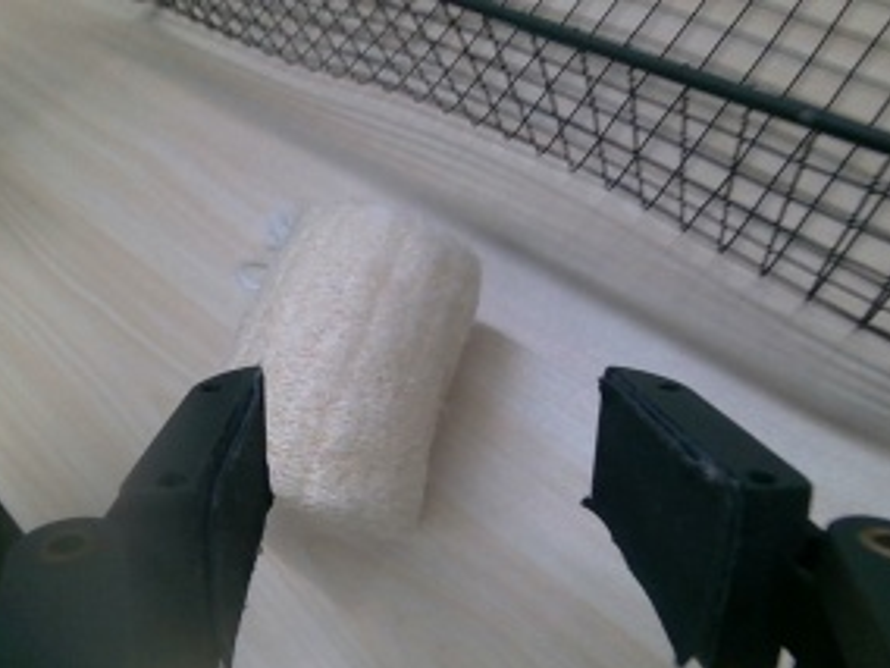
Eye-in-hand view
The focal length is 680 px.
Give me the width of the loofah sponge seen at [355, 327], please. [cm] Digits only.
5

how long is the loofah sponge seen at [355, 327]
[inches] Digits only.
3

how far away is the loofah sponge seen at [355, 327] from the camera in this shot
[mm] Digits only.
165

